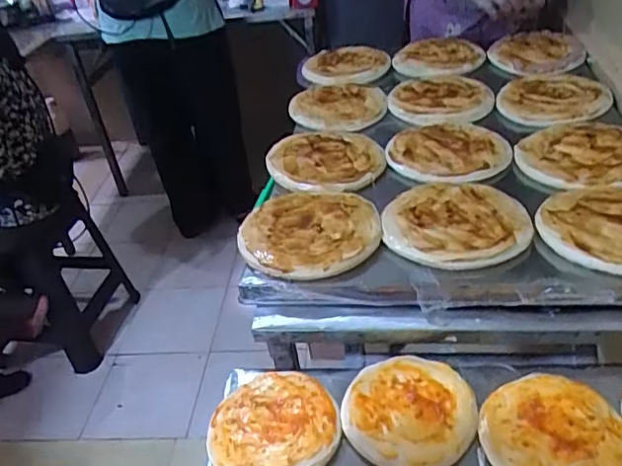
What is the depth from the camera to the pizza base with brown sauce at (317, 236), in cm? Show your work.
Opposite edges: (236, 236), (381, 236)
Physical size parallel to the image plane ≈ 20.9 cm
Size in the image = 381 - 236 = 145 px
Focal length ≈ 560 px
Depth = focal length * physical size / size in the image = 560 * 20.9 / 145 = 80.7 cm
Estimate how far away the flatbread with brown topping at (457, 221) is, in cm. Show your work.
Opposite edges: (382, 226), (533, 226)
Physical size parallel to the image plane ≈ 21.2 cm
Size in the image = 533 - 382 = 151 px
Depth = focal length * physical size / size in the image = 560 * 21.2 / 151 = 78.6 cm
